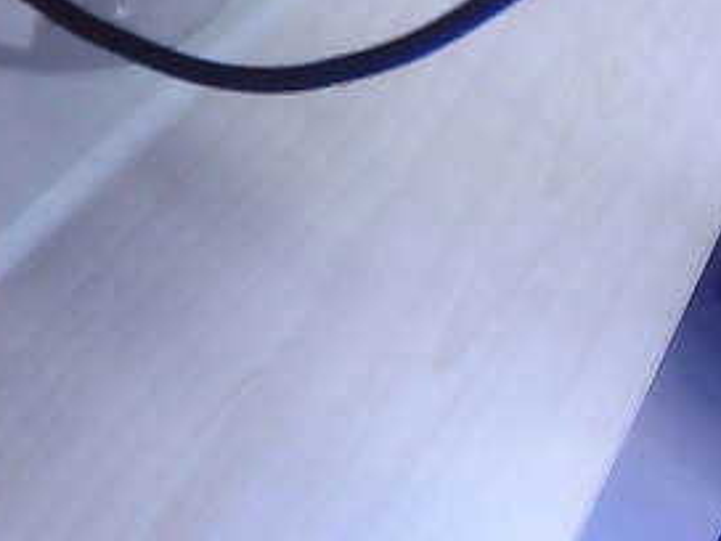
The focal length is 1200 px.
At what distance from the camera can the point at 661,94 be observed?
1.342 ft

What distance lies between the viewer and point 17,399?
0.957 ft

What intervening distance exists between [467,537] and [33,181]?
14.3 cm

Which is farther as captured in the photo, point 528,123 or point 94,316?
point 528,123

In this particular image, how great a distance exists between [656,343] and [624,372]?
0.056ft

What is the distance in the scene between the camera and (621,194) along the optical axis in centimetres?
38.3

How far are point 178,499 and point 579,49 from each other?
0.681ft

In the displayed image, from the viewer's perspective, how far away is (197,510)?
29.4cm

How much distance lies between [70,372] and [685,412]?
113.7cm

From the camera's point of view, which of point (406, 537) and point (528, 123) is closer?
point (406, 537)

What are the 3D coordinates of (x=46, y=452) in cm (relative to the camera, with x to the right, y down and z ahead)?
(-7.3, 4.2, 28.9)

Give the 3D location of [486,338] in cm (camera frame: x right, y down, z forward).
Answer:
(3.6, 1.9, 34.3)

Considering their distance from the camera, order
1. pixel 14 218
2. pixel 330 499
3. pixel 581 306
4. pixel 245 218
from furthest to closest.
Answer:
pixel 581 306 → pixel 245 218 → pixel 330 499 → pixel 14 218

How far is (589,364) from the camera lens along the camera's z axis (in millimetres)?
350

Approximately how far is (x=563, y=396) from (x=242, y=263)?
3.90 inches

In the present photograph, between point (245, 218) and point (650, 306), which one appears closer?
point (245, 218)

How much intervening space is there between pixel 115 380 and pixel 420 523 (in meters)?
0.085

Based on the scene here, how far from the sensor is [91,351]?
0.303 m

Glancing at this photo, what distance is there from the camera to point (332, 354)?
12.76 inches

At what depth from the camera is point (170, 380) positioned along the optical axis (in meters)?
0.306

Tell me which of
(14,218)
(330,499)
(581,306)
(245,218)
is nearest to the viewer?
(14,218)

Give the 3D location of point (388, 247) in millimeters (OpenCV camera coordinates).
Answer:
(8, -6, 344)

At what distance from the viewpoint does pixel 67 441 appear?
292mm
